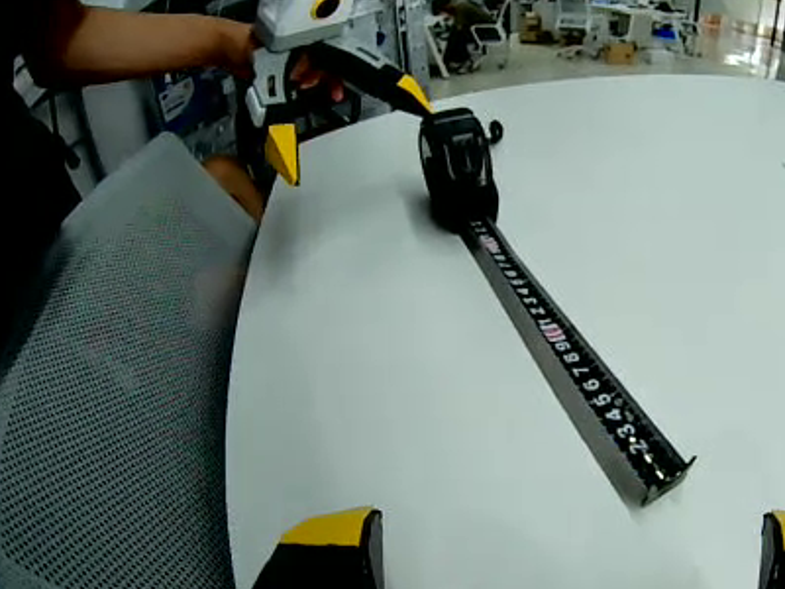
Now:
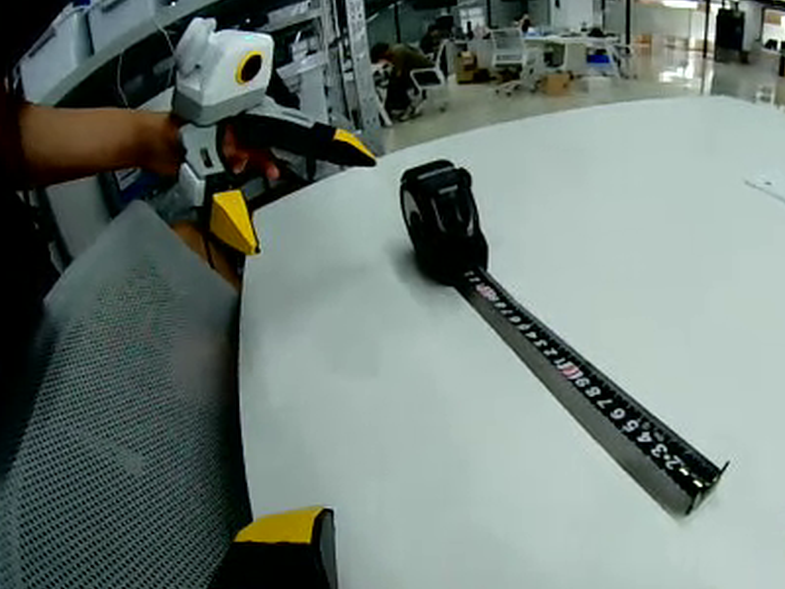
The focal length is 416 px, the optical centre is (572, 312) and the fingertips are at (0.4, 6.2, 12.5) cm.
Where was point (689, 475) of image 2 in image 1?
[652, 464]
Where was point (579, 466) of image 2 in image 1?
[547, 437]
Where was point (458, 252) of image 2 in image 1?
[466, 200]
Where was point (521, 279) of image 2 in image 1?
[528, 235]
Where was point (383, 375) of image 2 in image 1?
[378, 319]
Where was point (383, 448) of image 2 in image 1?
[359, 388]
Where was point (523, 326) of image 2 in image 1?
[516, 282]
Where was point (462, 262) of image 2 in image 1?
[470, 210]
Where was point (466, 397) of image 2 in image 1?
[447, 347]
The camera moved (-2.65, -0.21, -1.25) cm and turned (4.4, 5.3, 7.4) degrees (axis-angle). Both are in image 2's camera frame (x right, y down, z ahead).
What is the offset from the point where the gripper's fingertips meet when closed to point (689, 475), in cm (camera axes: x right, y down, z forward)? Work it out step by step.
Match in image 1: (652, 464)
Lens distortion: too large to triangulate
Estimated depth: about 17.5 cm
Right of the camera: about 5.3 cm
Down from the camera: about 7.5 cm
From the fingertips = (right, down, depth) - fingertips = (5.3, 7.5, 17.5) - (0.4, 6.2, 12.5) = (4.9, 1.3, 5.0) cm
Would the fingertips close on that exact spot? no
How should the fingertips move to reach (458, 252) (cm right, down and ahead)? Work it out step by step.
Match in image 1: (466, 200)
Lens distortion: small
With the camera's turn undone = (466, 200) rotated by (-4.4, -5.3, -7.4) degrees = (414, 248)
Parallax in x = 414 - 458 = -44 px
Pixels from centre = 414 - 572 = -158 px
Depth = (focal length * move right - pixels from centre * move ahead) / parallax = (416 * (-2.65) - (-158) * (-1.25)) / (-44) = (-1102.4 - 197.5) / (-44) = -1299.9 / (-44) = 29.5 cm
Right of the camera: about -8.4 cm
Down from the camera: about -4.4 cm
From the fingertips = (right, down, depth) - fingertips = (-8.4, -4.4, 29.5) - (0.4, 6.2, 12.5) = (-8.8, -10.6, 17.0) cm
Would the fingertips close on that exact spot? no
